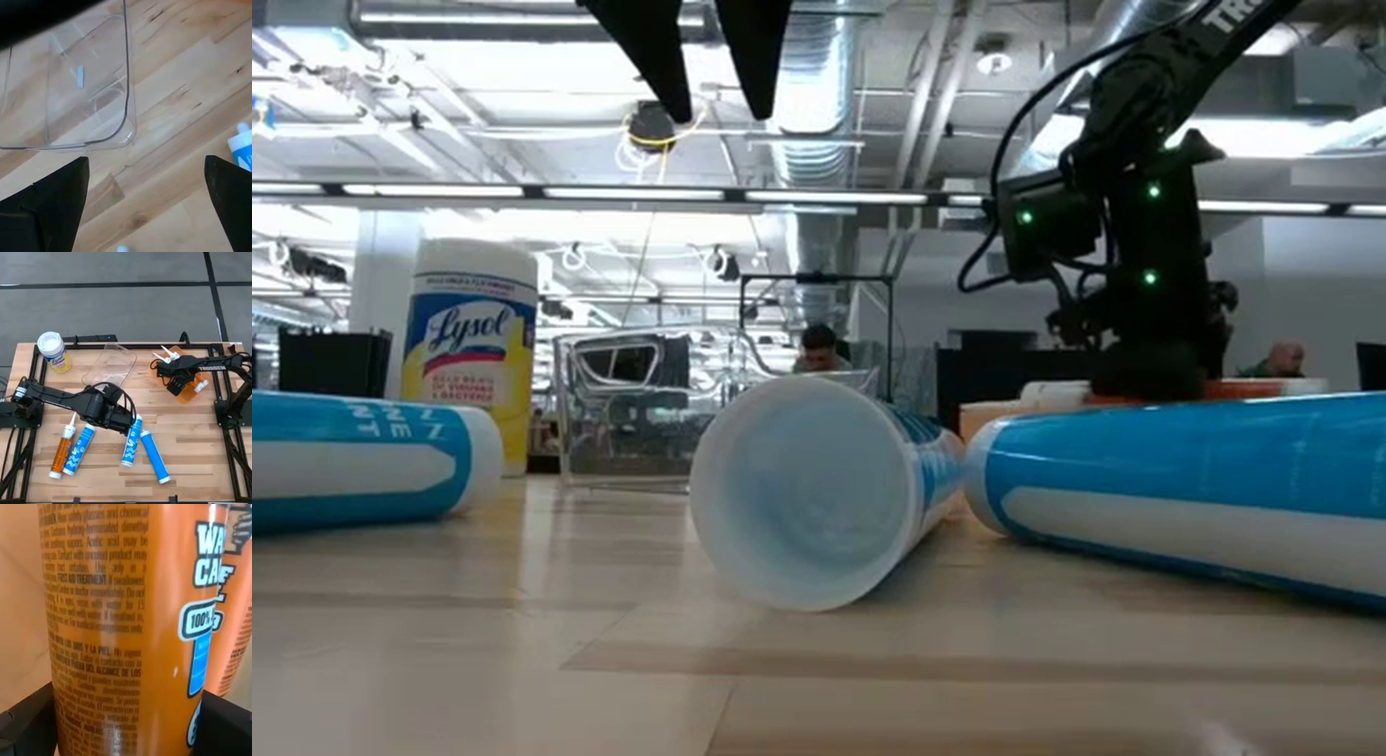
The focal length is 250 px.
The distance between the lens and the orange cartridge at <133, 620> is 0.059m.
The up/down offset of the orange cartridge at <133, 620> from the tool axis, in the tool frame, is 0.040m up.
